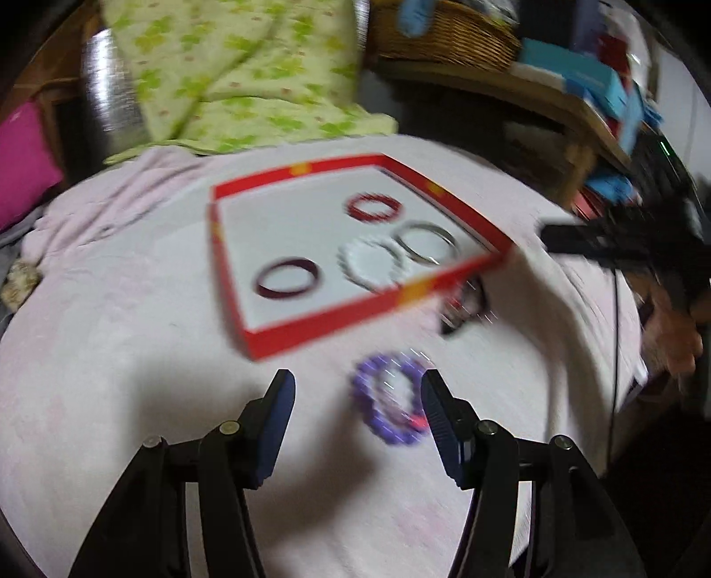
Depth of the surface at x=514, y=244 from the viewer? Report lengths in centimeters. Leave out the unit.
24.0
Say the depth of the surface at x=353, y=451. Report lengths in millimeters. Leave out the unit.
142
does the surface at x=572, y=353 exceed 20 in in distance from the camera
no
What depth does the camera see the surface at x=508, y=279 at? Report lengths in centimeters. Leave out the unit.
24.7
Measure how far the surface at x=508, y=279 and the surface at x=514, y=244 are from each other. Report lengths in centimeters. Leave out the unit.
3.7
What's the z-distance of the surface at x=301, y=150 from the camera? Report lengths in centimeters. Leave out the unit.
50.6
